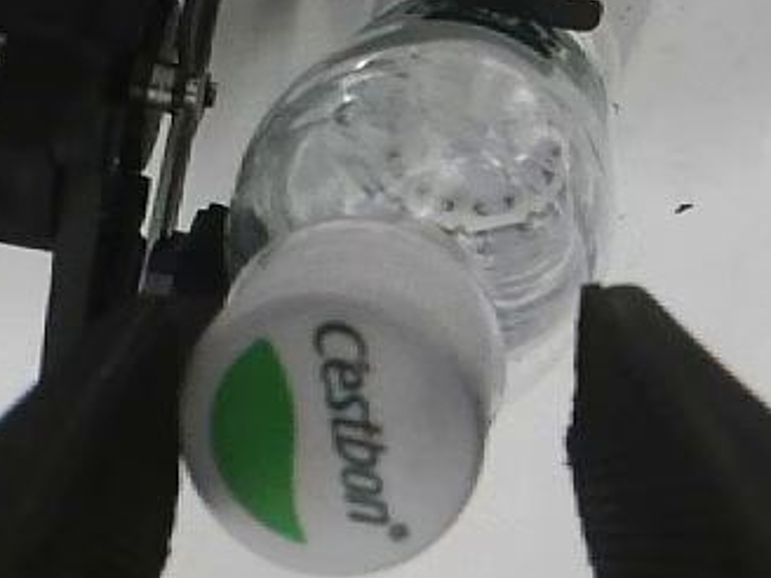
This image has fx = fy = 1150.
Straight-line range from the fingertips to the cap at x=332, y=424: 1.8 cm.
